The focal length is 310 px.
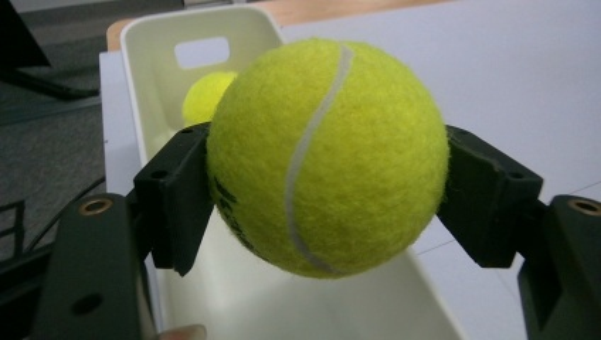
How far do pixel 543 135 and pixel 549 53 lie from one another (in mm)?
157

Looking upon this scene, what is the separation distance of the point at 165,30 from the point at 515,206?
231mm

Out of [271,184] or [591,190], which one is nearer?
[271,184]

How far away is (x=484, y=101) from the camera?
319 mm

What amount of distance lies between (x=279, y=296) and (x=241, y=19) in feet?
0.639

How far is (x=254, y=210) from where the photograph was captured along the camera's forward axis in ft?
0.205

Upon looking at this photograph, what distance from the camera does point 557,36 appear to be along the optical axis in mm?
405

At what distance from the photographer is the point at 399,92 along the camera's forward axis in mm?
61

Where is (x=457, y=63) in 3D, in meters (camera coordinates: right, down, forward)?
(0.181, -0.124, 0.354)

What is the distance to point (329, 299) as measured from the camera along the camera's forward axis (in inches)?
7.57

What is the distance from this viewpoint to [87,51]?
4.564 feet

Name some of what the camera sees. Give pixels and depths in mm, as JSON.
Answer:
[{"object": "bin", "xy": [146, 48], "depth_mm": 215}]

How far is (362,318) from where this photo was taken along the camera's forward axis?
175 millimetres

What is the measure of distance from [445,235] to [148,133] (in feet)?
0.697

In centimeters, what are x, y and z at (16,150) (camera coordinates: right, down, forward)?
(-98.8, -6.8, 106.1)

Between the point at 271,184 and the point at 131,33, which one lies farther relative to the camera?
the point at 131,33

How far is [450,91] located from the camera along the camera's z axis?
32.4 cm

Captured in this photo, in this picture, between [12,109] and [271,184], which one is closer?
[271,184]
